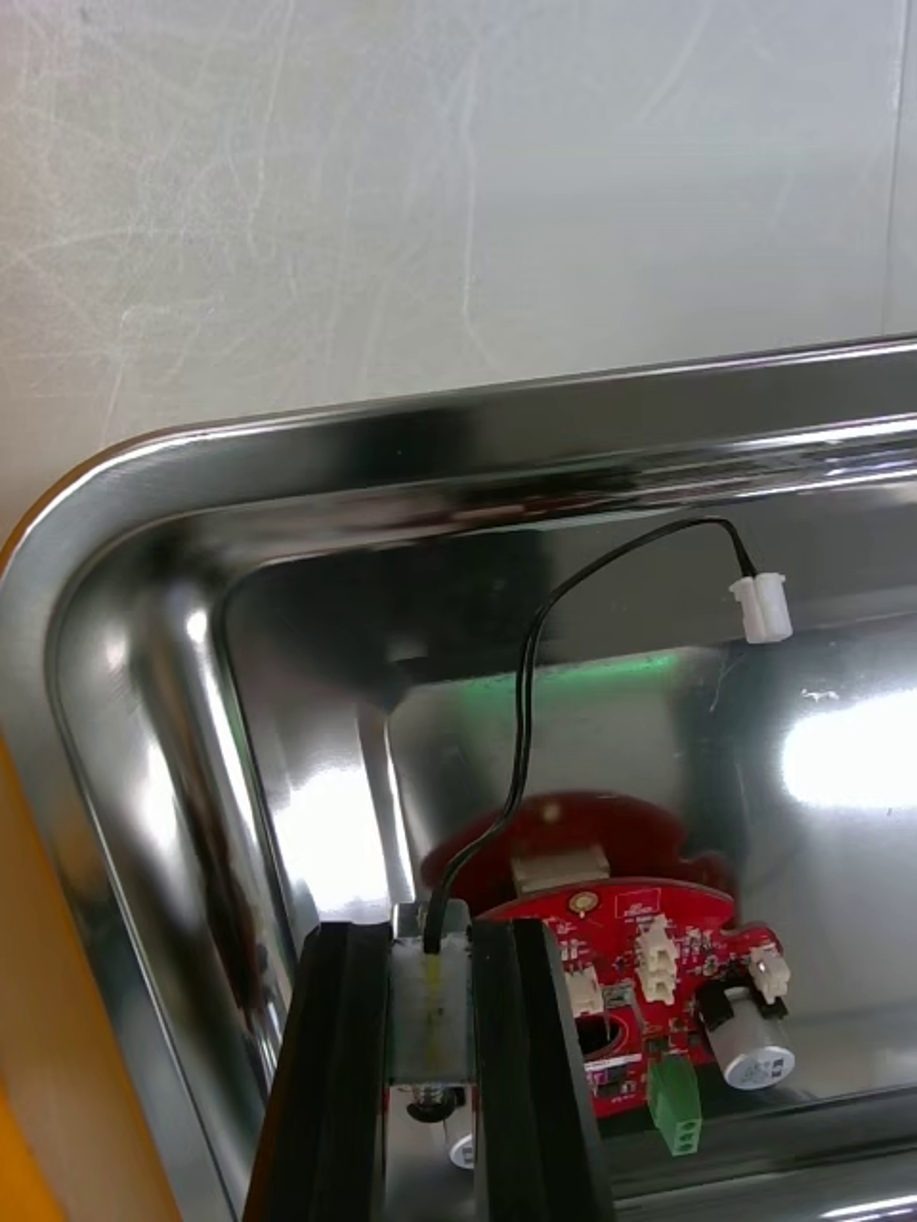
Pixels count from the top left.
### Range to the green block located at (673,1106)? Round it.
18 cm

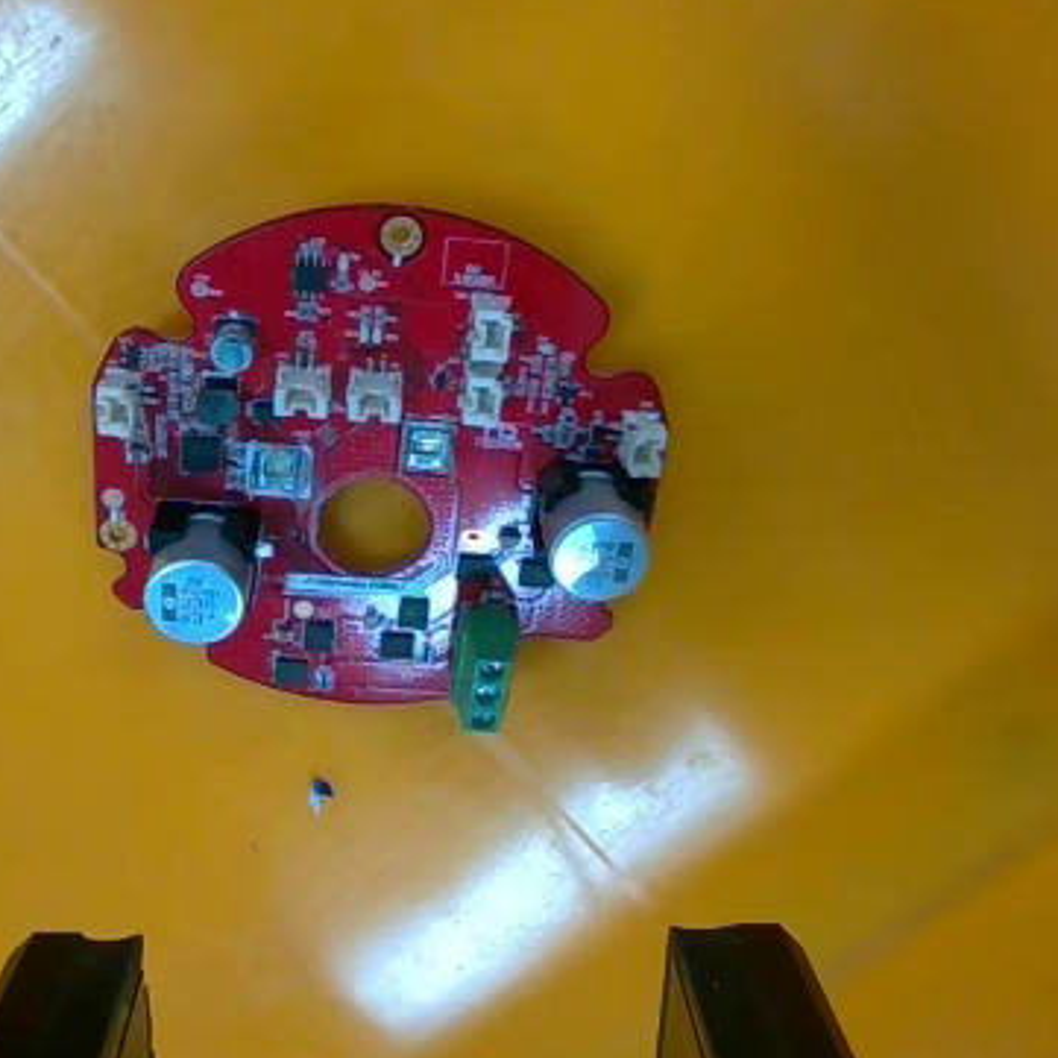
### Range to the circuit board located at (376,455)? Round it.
18 cm

